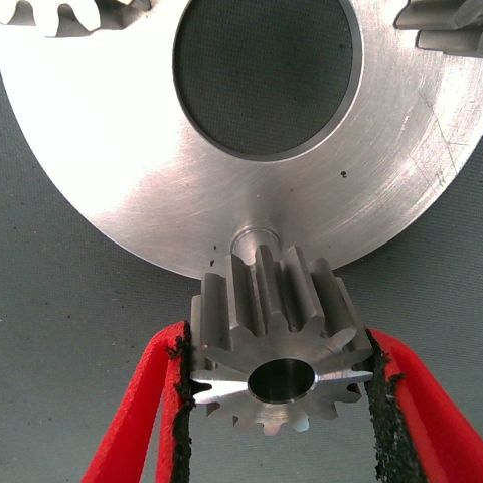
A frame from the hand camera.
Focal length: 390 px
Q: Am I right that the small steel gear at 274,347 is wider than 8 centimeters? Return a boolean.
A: False
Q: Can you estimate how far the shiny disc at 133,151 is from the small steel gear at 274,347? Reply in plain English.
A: That's roughly 6.7 centimeters.
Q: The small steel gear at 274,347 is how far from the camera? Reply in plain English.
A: Approximately 8.0 centimeters.
